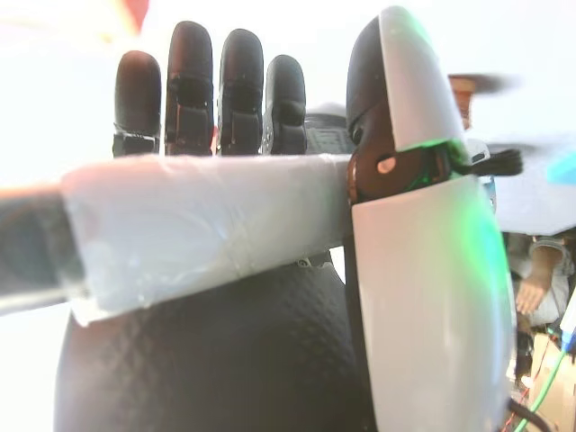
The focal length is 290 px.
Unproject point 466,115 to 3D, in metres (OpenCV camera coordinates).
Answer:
(0.147, -0.091, 0.232)

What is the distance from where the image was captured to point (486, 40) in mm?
186

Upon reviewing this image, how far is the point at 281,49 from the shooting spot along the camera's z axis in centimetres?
22.8

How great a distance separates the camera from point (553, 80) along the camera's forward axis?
0.202m

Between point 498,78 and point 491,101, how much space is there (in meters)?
0.028

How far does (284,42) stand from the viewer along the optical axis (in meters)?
0.220

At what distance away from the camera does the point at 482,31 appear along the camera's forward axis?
182 millimetres

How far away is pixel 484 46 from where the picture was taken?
7.55 inches

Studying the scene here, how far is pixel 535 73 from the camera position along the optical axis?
20.2 cm

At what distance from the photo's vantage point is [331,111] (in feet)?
0.984

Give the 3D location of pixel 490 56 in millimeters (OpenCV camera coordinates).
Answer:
(144, -121, 198)

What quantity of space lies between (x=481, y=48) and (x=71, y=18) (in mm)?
315

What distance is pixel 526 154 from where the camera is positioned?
291 mm

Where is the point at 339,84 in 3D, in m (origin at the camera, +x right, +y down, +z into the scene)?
(0.045, -0.129, 0.259)
